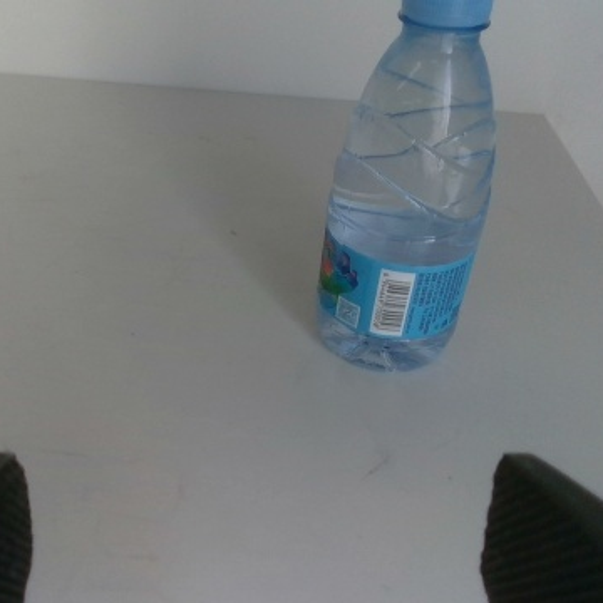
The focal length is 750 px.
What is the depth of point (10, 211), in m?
0.45
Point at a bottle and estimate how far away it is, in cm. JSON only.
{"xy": [411, 191], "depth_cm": 28.5}
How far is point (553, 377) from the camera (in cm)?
34.7
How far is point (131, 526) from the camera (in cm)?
27.1
